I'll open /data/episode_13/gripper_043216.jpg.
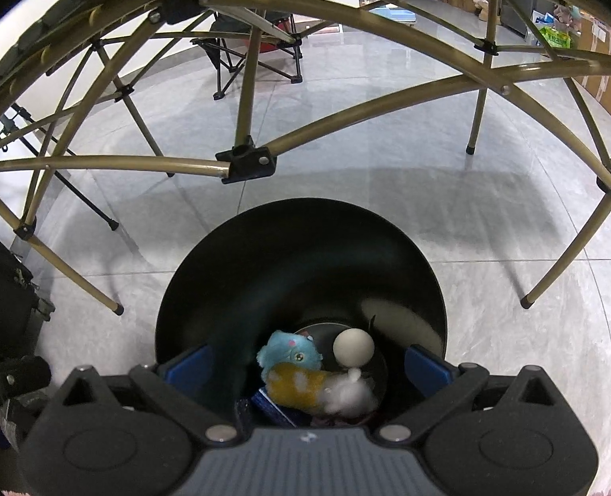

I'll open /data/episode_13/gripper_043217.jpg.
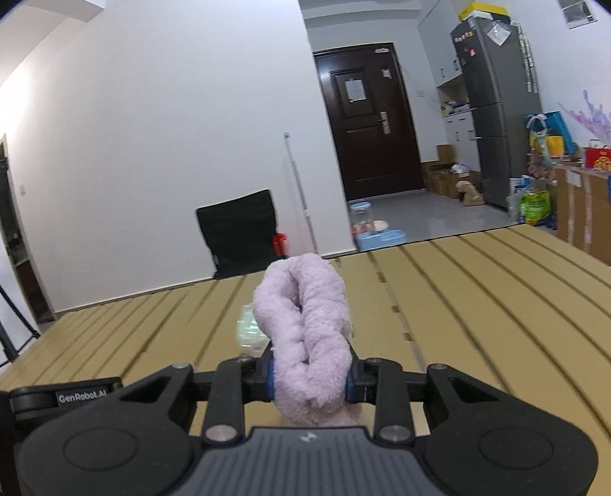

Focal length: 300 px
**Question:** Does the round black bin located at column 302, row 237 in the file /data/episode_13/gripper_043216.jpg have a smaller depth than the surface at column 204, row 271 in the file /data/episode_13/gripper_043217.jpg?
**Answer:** yes

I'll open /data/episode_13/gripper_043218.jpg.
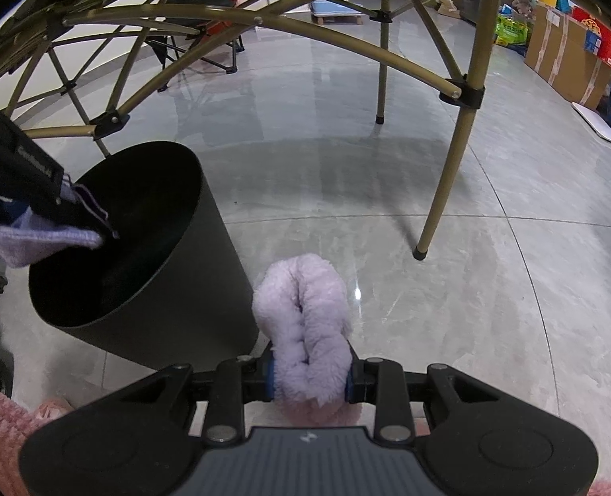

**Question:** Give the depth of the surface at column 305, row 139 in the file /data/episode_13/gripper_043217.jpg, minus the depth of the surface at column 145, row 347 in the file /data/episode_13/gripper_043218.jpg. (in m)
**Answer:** 1.384 m

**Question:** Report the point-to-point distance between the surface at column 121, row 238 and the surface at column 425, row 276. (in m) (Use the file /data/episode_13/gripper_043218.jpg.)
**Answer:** 0.480 m

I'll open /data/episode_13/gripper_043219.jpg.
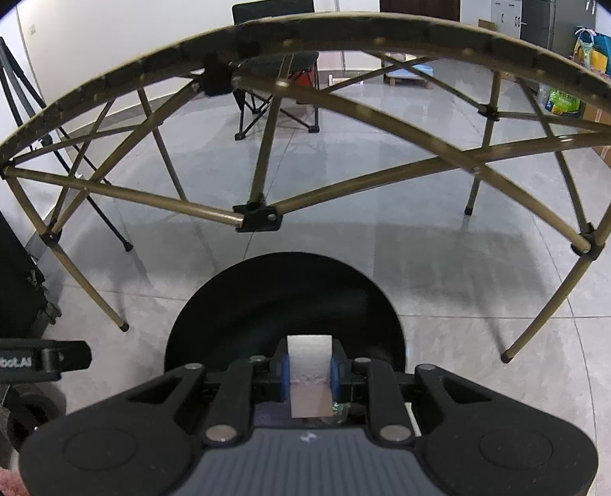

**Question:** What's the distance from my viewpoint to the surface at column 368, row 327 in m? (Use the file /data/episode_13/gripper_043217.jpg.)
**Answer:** 0.313 m

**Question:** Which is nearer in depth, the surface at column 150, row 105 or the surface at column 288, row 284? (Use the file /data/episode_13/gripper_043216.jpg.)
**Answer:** the surface at column 288, row 284

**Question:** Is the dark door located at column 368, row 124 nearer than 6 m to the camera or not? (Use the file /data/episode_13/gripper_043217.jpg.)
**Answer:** yes

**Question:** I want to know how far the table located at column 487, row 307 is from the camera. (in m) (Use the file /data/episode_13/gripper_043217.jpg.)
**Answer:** 0.284 m

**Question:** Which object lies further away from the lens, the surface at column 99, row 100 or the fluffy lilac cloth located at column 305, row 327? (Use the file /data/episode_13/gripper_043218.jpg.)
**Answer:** the surface at column 99, row 100

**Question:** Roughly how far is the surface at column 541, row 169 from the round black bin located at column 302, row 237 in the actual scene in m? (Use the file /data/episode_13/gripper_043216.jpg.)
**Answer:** 0.758 m

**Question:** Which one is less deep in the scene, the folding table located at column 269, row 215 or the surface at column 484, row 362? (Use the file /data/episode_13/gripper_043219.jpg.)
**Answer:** the folding table located at column 269, row 215

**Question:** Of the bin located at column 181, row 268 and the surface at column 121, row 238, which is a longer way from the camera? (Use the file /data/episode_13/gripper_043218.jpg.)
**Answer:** the surface at column 121, row 238

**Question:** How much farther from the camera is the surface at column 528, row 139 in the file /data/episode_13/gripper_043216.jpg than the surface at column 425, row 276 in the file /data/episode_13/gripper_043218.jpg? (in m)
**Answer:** 0.207 m

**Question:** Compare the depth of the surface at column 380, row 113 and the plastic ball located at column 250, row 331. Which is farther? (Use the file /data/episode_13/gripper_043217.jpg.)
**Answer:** the surface at column 380, row 113

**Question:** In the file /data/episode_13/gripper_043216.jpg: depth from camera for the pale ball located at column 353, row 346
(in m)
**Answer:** 0.408 m

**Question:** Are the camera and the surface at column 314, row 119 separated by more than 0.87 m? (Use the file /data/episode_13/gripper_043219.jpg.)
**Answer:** yes

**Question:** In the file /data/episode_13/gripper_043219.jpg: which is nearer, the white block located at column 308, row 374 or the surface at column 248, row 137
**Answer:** the white block located at column 308, row 374

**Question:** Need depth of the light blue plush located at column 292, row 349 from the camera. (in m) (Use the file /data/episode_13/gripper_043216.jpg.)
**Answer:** 0.374 m

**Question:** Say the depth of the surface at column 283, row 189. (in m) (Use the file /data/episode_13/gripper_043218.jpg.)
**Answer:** 0.608 m

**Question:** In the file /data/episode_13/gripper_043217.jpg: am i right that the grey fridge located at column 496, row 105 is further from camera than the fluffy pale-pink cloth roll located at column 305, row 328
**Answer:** yes

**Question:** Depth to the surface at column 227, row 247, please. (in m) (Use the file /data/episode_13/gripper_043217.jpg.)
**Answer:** 1.300 m

